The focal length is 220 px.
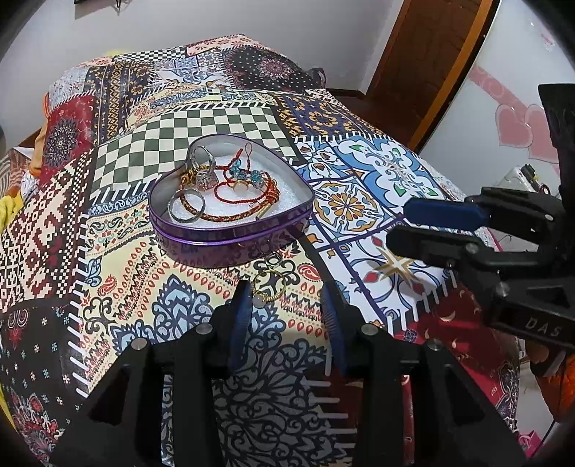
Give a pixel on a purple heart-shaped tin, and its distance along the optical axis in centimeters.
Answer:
(215, 248), 11.3 centimeters

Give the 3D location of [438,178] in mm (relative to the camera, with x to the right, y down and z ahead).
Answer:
(216, -78, 261)

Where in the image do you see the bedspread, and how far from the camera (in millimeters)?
(378, 167), 222 millimeters

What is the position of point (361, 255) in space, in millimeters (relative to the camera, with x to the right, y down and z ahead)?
(51, 15, 148)

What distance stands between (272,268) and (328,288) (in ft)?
0.129

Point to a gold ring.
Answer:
(269, 286)

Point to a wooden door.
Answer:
(426,44)

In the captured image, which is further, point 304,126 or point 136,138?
point 304,126

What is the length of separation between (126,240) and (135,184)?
0.056 metres

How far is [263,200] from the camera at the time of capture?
5.52 inches

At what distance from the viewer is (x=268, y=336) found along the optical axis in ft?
0.356

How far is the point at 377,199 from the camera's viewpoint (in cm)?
19.2

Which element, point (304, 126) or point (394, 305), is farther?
point (304, 126)

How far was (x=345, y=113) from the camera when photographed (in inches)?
12.05

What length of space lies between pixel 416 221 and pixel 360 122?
231 mm

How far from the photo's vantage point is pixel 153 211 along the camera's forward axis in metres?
0.103

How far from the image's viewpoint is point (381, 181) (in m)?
0.207

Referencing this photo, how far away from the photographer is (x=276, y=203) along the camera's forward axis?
0.139 m

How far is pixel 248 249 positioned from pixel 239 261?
0.036 ft

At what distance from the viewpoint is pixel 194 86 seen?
13.35 inches

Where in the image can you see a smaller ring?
(259, 301)

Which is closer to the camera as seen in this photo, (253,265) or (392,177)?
(253,265)
